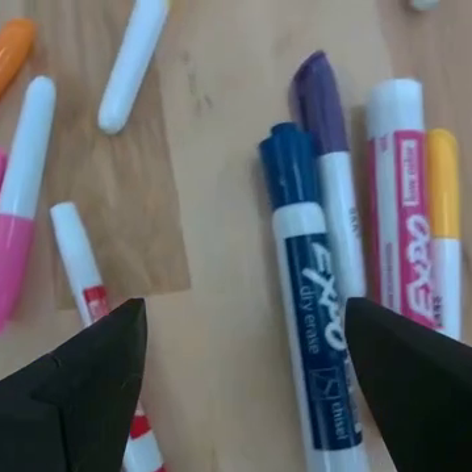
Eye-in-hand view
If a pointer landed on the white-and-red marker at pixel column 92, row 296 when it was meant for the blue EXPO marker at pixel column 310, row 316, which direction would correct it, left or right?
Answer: right
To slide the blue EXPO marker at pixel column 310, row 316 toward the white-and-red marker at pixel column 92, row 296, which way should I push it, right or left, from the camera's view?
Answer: left
